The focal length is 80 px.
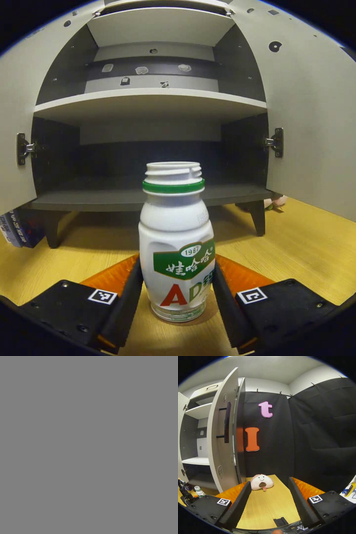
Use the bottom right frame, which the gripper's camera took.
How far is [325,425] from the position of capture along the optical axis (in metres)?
0.613

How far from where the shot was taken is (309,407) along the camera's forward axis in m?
0.775

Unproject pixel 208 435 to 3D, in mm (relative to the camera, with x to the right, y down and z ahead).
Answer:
(-143, -28, 152)

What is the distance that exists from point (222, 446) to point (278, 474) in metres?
0.878

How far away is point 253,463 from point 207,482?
0.565 meters

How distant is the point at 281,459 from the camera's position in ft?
3.130

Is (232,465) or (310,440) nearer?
(232,465)

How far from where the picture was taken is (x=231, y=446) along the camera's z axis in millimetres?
379

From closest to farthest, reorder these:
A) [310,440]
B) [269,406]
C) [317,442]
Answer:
[317,442], [310,440], [269,406]

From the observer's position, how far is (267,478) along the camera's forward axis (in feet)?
2.056

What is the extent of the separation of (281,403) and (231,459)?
3.565 feet

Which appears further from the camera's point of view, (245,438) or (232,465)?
(245,438)

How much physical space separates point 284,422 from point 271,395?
1.804 ft

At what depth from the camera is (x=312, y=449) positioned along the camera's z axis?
77.1 cm

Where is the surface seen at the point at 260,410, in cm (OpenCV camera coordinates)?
(-8.7, -50.2, 91.4)

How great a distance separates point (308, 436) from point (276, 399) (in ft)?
2.515

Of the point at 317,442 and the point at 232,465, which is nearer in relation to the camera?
the point at 232,465

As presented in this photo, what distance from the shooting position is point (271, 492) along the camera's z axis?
0.524m

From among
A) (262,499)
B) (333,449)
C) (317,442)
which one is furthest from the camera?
(317,442)

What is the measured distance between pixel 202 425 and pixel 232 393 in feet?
1.863

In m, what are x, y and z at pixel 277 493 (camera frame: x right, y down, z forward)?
(0.081, 0.440, 0.515)

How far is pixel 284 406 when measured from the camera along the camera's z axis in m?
1.002

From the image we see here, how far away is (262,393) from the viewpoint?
0.953 meters
